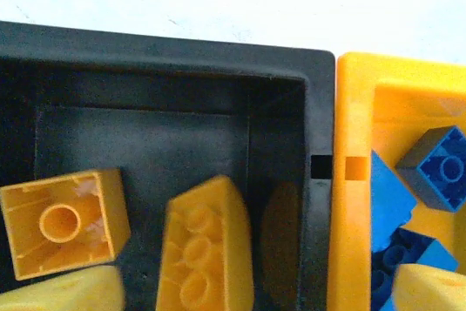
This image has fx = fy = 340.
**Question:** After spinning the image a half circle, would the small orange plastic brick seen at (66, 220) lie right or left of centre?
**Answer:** right

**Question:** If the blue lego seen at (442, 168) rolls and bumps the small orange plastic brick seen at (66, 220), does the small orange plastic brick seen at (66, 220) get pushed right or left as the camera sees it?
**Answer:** left

